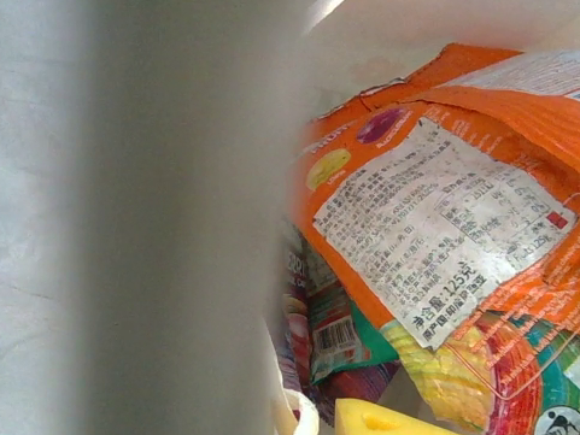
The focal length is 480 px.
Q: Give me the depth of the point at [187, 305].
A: 0.327 m
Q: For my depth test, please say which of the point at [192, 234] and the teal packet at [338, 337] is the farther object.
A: the point at [192, 234]
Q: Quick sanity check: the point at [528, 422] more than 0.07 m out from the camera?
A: yes
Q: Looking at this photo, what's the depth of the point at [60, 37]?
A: 0.359 m
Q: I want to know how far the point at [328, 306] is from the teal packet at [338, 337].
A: 0.021 m
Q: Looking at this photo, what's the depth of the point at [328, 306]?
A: 0.292 m
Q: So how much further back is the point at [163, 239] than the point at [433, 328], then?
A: 0.230 m
